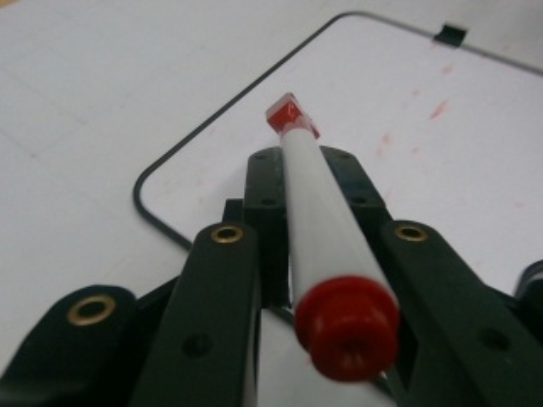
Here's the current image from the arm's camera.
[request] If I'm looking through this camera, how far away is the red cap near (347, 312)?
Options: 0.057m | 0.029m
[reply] 0.057m
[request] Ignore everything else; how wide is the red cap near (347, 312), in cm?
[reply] 1.6cm.
